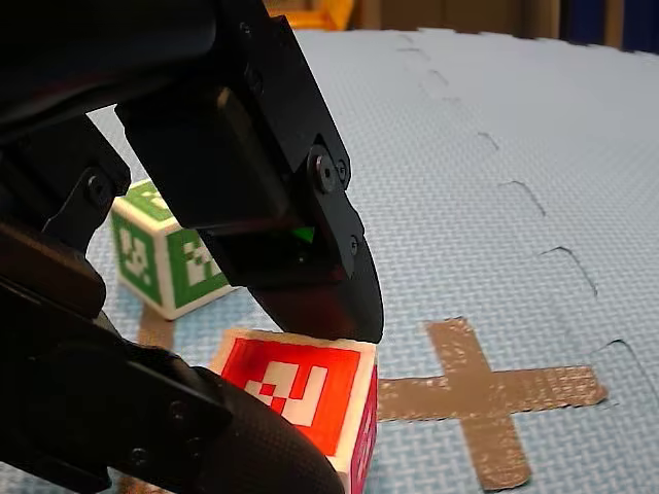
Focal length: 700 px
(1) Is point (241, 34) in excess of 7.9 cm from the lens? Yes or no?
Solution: Yes
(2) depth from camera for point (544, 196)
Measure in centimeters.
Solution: Somewhere near 27.9 cm.
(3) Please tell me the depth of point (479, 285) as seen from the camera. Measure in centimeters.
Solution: It's about 22.6 cm away.
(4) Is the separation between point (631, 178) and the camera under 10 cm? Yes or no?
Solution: No
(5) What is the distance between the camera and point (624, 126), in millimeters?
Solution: Close to 355 mm.
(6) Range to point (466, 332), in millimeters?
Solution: Roughly 205 mm.
